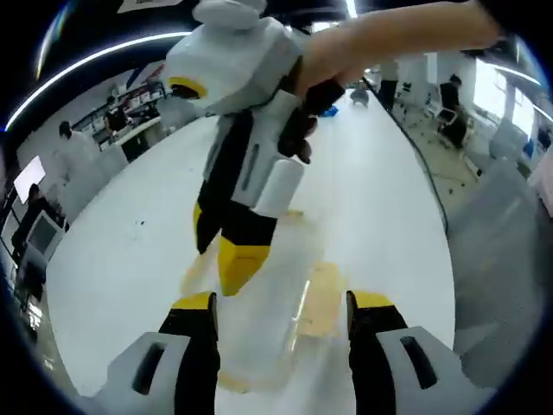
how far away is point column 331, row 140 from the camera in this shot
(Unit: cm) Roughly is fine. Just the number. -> 49
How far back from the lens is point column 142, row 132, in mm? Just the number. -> 2458
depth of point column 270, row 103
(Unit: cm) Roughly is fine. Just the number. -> 9
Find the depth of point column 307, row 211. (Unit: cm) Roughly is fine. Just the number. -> 29
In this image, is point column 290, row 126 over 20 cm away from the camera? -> No.
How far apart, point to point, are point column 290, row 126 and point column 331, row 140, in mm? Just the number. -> 446
